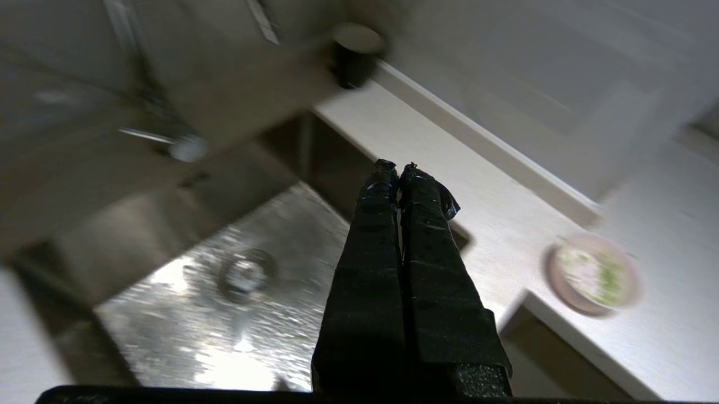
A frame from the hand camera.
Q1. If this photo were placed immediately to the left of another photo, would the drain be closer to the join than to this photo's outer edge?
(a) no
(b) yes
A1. a

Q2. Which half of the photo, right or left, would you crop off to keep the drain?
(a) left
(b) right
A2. b

